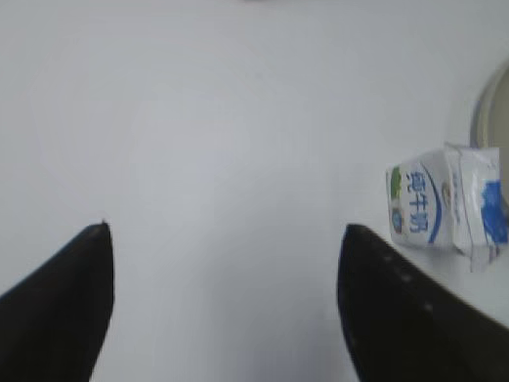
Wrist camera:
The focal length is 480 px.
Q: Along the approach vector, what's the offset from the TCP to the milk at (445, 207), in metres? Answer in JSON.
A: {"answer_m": 0.135}
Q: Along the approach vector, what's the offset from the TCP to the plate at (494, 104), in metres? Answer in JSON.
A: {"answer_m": 0.255}
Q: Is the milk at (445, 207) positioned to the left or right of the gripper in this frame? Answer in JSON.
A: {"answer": "right"}
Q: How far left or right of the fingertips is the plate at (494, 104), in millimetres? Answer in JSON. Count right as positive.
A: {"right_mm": 209}
